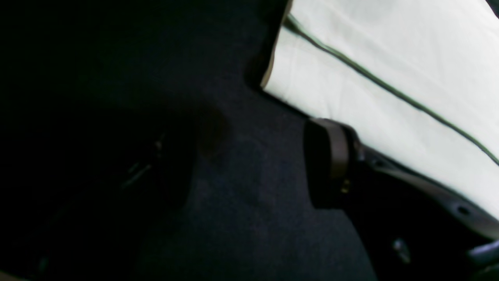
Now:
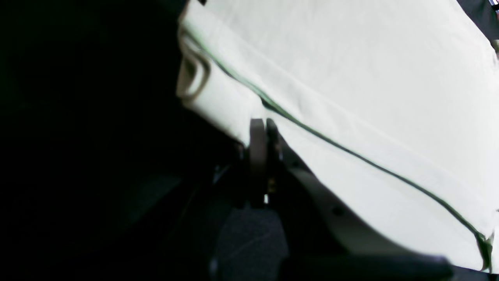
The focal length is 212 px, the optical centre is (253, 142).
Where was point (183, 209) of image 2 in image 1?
on the gripper
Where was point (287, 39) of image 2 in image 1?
[322, 111]
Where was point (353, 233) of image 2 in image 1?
on the gripper
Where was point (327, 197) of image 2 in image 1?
on the gripper
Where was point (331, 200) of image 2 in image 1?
on the gripper
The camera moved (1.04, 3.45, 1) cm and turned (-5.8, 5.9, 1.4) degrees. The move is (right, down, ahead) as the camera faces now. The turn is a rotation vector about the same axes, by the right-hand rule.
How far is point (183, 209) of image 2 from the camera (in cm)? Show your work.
Same point in image 1: it moves with the camera, so can't triangulate
Estimated depth ≈ 6.4 cm
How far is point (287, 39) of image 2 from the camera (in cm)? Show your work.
Same point in image 1: (322, 111)
Lens distortion: small
Corrected for the turn = (322, 111) rotated by (5.8, -5.9, -1.4) degrees = (299, 88)
Parallax in y = 88 - 39 = 49 px
Pixels from centre = 88 - 142 = -54 px
Depth = (focal length × move down - pixels from centre × move ahead) / parallax = (212 × 3.45 - (-54) × 1) / 49 = (731.4 - (-54)) / 49 = 785.4 / 49 = 16.0 cm
